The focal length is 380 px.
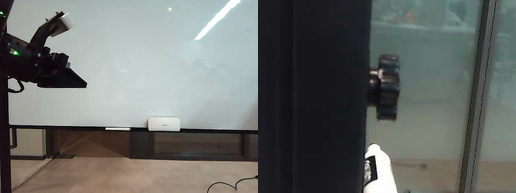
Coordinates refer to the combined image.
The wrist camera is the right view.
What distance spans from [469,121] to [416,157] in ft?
0.940

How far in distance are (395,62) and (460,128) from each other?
5.143 feet

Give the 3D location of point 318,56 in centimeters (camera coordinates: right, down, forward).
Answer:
(-1.8, -1.1, 10.8)

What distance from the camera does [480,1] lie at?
1.503 m

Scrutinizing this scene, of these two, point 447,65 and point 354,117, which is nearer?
point 354,117

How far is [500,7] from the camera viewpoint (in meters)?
1.483

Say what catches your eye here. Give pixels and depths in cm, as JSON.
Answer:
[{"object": "black knob", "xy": [385, 85], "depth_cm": 11.9}]

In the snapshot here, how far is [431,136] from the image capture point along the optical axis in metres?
1.652

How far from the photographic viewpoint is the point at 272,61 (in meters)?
0.111

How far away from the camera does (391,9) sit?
1495 mm

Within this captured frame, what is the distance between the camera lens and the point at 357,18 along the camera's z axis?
0.105m

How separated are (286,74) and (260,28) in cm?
1.4

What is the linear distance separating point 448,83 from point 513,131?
0.389 m

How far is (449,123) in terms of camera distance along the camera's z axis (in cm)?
163.8

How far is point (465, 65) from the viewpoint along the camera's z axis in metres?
1.571

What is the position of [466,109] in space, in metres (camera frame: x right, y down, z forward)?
(0.347, 0.057, 1.625)

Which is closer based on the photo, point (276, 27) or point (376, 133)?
point (276, 27)

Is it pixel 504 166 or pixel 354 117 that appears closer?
pixel 354 117
